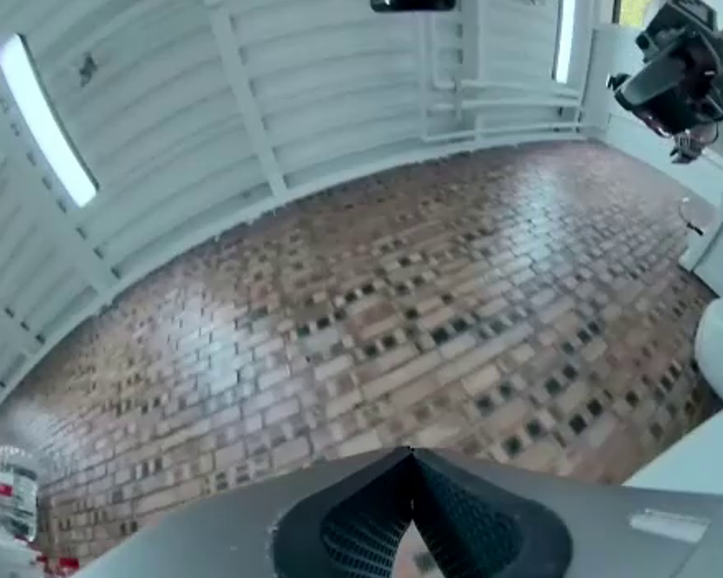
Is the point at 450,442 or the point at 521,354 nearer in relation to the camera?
the point at 450,442

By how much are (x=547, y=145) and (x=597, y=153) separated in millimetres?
526

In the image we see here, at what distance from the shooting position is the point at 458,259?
3.025 feet

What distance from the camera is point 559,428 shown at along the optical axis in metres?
0.44

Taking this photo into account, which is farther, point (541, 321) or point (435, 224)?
point (435, 224)

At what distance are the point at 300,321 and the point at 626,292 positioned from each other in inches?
49.02

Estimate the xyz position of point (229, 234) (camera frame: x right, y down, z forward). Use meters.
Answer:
(-0.830, -0.349, 1.508)

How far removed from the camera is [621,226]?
883 mm

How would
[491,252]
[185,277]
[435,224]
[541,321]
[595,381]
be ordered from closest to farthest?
[595,381]
[541,321]
[491,252]
[435,224]
[185,277]

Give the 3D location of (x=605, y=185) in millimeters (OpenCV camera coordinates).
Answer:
(1629, -778, 1183)

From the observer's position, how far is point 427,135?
1.75 metres

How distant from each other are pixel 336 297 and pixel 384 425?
0.49 metres

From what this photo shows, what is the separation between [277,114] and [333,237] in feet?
3.88

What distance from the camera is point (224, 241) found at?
1.46 metres

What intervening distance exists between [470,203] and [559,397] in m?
1.02

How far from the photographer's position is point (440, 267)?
911 mm

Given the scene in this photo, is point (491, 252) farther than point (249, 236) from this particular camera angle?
No

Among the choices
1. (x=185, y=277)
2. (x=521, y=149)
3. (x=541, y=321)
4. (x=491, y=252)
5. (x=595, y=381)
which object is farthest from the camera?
(x=521, y=149)

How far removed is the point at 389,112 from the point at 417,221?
1258 millimetres

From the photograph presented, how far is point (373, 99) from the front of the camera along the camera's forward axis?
169.9 centimetres

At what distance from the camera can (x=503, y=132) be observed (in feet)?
6.02

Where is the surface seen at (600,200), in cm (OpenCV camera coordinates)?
(140.2, -58.7, 106.7)

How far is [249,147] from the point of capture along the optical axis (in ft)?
5.55
